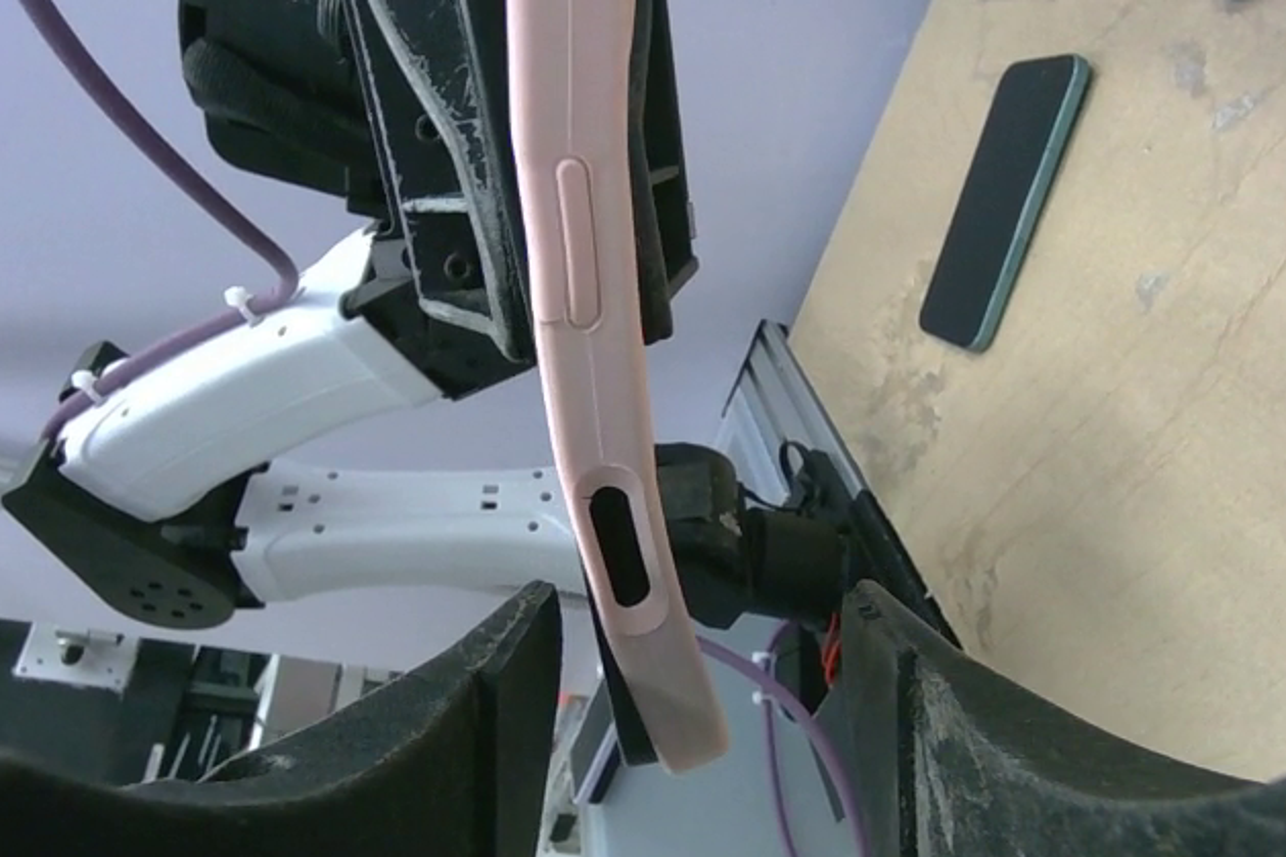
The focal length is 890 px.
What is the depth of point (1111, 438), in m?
0.363
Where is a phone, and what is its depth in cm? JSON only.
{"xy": [1041, 91], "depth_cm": 43.5}
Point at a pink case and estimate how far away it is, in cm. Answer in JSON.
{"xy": [571, 162], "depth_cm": 9.1}
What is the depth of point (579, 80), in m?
0.088
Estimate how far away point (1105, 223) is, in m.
0.389
